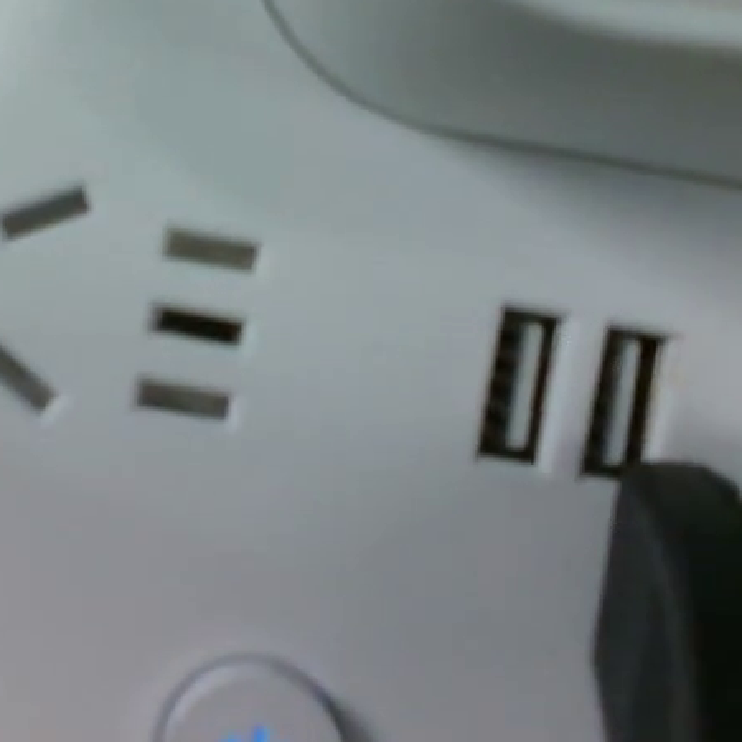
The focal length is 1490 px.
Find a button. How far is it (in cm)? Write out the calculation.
Location: (246, 726)
Opposite edges: (164, 719), (333, 719)
Size in the image = 333 - 164 = 169 px
Real size ≈ 1.4 cm
Distance from the camera = focal length × real size / size in the image = 1490 × 1.4 / 169 = 12.3 cm
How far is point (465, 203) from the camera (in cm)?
12.5
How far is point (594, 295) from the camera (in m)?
0.125
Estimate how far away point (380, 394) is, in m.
0.125
